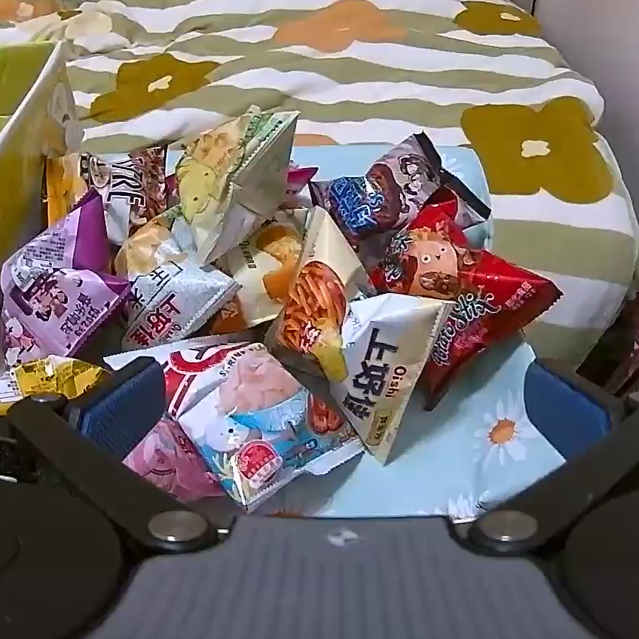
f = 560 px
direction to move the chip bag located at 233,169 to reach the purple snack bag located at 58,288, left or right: left
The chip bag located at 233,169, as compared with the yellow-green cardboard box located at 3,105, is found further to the right in the image.
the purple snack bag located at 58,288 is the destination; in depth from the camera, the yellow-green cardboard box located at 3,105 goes closer
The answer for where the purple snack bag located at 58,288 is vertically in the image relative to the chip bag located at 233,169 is down.
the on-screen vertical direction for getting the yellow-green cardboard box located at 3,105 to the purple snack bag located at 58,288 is down
